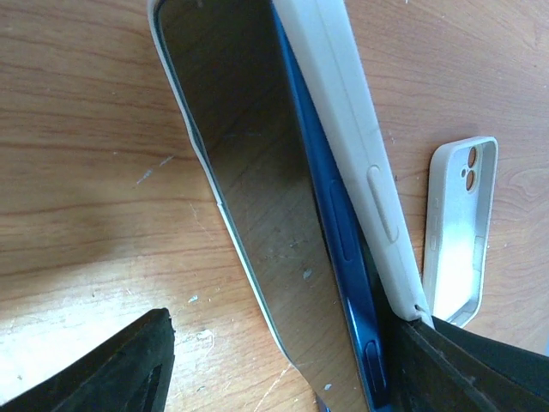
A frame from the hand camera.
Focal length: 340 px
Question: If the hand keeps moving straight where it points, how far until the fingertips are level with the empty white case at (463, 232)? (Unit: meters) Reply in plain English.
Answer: To be level with the empty white case at (463, 232), the gripper must still advance 0.156 m.

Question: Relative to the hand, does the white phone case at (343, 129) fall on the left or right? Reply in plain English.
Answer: Compared with the jaws, the white phone case at (343, 129) is off to the right.

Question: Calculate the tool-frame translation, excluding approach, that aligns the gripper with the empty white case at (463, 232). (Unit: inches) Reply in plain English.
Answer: To center the empty white case at (463, 232) on the tool axis, the gripper moves 5.7 in right and 2.1 in down.

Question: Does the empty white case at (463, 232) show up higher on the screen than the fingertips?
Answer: Yes.

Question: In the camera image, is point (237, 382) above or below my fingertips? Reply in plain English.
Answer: In the camera image, point (237, 382) is below the fingertips.

